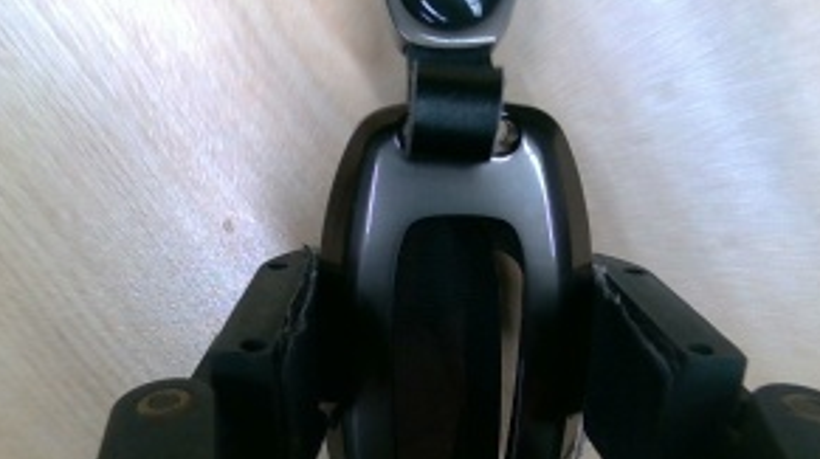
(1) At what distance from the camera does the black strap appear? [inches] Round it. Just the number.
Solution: 3
